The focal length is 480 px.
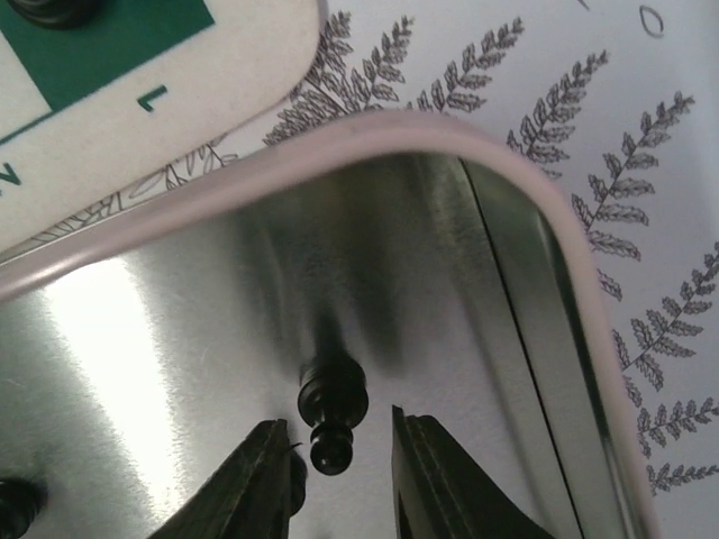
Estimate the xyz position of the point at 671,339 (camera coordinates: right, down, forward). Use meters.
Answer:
(0.073, 0.017, 0.115)

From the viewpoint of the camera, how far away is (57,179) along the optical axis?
9.7 cm

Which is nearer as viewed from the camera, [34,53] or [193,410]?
[34,53]

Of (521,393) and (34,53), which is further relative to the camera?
(521,393)

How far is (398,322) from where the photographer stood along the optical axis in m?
0.108

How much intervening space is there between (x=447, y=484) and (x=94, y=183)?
88 millimetres

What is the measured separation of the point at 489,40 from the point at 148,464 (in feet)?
0.406

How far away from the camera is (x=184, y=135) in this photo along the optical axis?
96 millimetres

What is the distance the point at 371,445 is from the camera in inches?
4.65

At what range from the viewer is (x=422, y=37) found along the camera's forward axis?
3.66 inches

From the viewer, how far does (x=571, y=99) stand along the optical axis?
9.7cm

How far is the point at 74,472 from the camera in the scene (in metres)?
0.118

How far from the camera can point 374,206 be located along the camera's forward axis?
100mm

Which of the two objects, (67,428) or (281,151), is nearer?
(281,151)

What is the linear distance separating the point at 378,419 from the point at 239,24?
90 mm

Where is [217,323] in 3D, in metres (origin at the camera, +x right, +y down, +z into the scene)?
(-0.032, 0.012, 0.107)

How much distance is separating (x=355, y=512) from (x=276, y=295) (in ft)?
0.207

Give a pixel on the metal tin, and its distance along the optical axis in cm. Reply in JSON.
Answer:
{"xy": [144, 338], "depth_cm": 10.8}
